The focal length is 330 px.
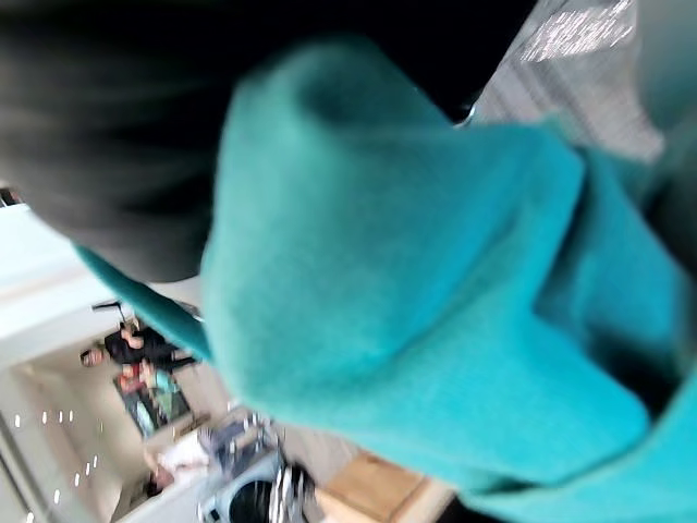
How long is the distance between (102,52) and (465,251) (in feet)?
0.200

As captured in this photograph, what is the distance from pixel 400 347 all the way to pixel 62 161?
69 mm

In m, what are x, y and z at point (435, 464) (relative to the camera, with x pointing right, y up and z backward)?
(0.021, -0.041, -0.071)

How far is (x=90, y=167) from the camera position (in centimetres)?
6.0

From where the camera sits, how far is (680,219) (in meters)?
0.067

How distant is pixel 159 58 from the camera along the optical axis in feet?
0.162

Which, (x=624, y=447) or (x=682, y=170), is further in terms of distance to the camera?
(x=682, y=170)

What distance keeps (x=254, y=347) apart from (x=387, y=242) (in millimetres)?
31

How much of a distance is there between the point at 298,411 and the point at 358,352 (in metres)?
0.017

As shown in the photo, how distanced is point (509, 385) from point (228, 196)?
0.056 metres

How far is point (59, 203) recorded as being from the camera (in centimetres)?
6.9

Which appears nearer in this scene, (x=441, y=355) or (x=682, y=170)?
(x=441, y=355)

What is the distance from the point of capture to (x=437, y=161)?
0.048 metres

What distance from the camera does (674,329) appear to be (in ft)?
0.172

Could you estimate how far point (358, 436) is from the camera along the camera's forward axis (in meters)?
0.062

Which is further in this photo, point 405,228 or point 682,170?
point 682,170

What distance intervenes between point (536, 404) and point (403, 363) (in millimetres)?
20

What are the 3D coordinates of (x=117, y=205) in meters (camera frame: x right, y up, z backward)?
(-0.046, 0.014, -0.067)

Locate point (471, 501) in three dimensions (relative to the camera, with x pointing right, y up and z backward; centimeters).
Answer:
(2.9, -5.0, -7.2)

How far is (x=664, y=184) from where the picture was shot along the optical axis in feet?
0.252

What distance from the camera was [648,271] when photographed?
2.08 inches
